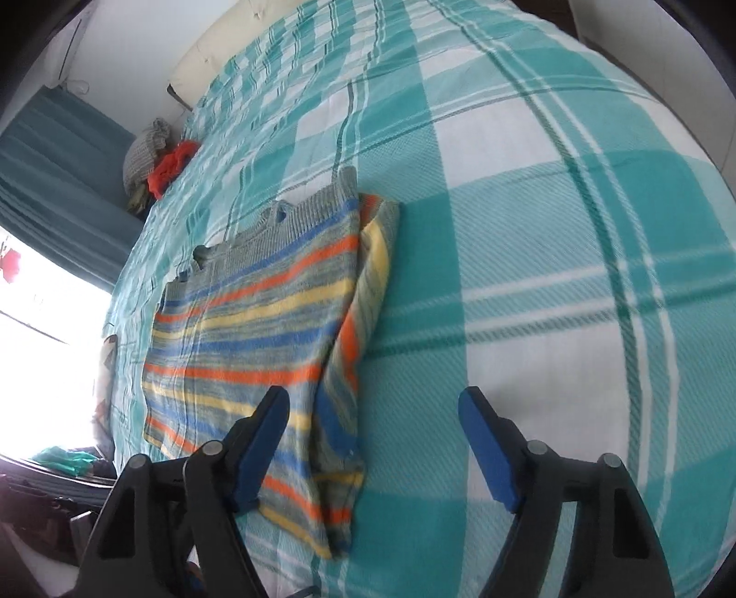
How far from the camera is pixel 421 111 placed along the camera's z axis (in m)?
0.191

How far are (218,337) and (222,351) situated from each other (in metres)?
0.019

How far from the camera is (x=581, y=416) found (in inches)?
3.44

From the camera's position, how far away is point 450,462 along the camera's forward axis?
114 mm

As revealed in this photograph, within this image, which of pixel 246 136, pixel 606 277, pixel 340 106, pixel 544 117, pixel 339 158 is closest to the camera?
pixel 606 277

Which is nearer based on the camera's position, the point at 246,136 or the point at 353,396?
the point at 353,396

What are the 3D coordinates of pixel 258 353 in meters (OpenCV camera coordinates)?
(-0.086, 0.030, 0.204)

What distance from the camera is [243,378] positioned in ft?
0.673

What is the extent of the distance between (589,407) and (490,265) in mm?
82

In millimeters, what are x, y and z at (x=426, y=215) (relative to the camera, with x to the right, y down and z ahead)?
(33, -58, 158)

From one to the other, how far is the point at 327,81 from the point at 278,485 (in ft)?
2.000

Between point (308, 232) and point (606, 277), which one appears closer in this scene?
point (606, 277)

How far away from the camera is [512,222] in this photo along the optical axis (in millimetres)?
127

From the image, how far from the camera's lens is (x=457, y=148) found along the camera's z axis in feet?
0.521

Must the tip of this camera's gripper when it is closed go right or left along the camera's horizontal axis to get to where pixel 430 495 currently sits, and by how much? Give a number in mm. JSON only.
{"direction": "right", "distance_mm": 28}

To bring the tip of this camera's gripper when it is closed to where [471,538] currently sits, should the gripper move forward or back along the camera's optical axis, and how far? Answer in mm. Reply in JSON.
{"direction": "back", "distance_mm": 34}

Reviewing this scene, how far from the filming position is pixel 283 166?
28.7 cm

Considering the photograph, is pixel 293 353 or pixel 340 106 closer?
pixel 293 353

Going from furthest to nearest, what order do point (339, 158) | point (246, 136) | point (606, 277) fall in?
point (246, 136), point (339, 158), point (606, 277)

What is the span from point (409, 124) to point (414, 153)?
4.3cm

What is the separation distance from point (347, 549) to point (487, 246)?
19.0cm

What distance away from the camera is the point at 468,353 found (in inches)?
4.88

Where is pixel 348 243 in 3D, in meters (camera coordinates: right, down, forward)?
(-0.014, -0.044, 0.171)

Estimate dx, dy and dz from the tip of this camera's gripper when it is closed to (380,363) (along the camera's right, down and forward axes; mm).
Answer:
(4, -10, 19)

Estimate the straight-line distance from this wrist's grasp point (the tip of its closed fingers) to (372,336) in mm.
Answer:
35

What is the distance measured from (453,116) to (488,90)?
0.044m

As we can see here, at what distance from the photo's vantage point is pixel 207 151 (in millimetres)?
769
